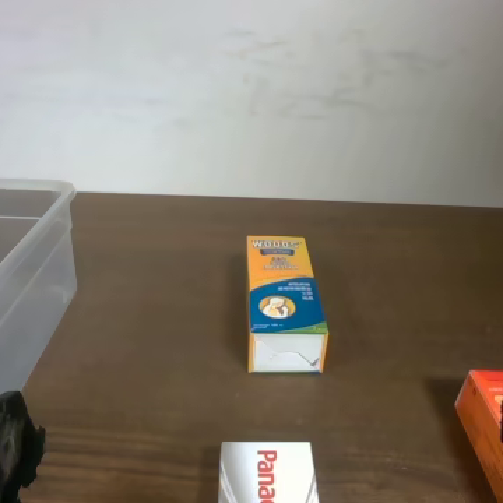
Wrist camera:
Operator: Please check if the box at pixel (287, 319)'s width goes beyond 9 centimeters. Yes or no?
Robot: No.
